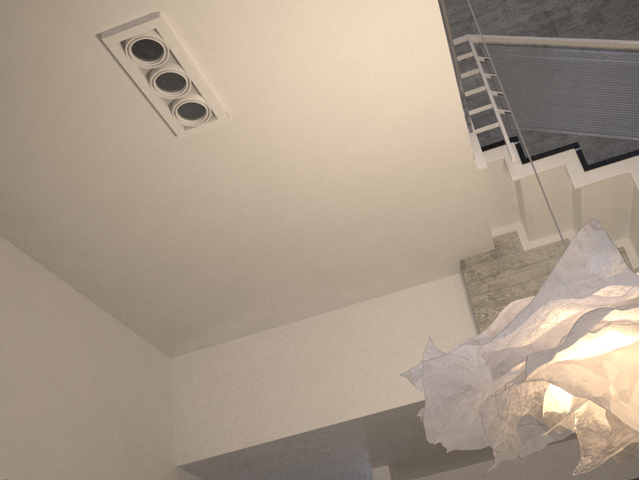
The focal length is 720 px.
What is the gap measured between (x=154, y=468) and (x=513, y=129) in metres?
3.39

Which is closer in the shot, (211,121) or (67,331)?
(211,121)

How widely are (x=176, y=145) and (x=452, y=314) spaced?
2265 millimetres

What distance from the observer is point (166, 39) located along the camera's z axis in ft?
9.71

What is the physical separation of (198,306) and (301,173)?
145 cm

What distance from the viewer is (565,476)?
582 cm

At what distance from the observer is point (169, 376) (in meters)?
5.27

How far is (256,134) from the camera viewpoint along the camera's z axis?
139 inches

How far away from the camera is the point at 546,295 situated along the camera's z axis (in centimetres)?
159

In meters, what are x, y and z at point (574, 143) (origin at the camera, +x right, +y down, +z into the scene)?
(1.42, -0.53, 3.98)

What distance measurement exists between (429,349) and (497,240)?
3199 mm

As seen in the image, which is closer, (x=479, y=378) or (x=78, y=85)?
(x=479, y=378)

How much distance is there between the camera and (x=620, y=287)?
6.17 ft

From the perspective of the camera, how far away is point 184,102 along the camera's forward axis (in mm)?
3254

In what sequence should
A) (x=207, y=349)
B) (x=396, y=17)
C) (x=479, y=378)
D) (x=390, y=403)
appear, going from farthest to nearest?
(x=207, y=349) > (x=390, y=403) > (x=396, y=17) > (x=479, y=378)

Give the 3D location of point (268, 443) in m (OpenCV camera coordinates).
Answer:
(-0.35, 1.37, 4.83)

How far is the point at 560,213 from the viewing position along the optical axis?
14.6 feet

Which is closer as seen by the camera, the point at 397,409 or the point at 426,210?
the point at 426,210

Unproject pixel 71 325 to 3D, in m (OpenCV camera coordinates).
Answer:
(-1.45, 0.50, 4.26)

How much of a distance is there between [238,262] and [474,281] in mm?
1546

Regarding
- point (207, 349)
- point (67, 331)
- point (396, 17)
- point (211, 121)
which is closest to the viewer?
point (396, 17)

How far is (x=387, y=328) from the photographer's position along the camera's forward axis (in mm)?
4928

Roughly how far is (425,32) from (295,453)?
3.17 metres
